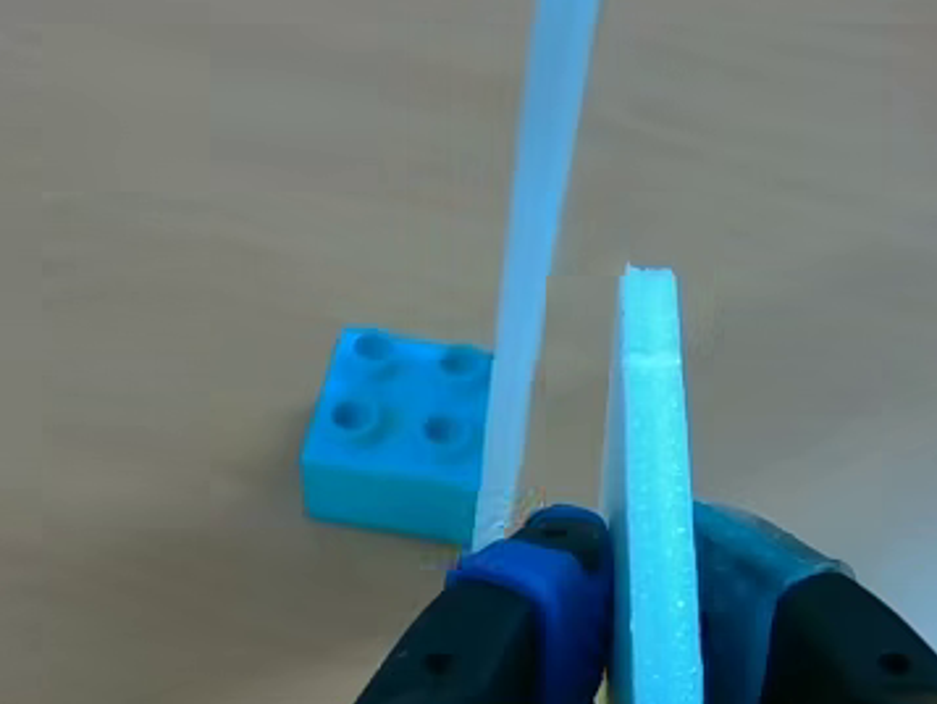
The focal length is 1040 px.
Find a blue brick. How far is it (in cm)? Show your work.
Position in the image: (392, 453)
Opposite edges: (379, 530), (414, 339)
Span in pixels = √((414 − 379)² + (530 − 339)²) = 194 px
Real span ≈ 3.5 cm
Distance from the camera = focal length × real span / span in pixels = 1040 × 3.5 / 194 = 18.8 cm
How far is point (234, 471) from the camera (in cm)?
19.0
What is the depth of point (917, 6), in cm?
31.5
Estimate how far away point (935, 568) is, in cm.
20.1
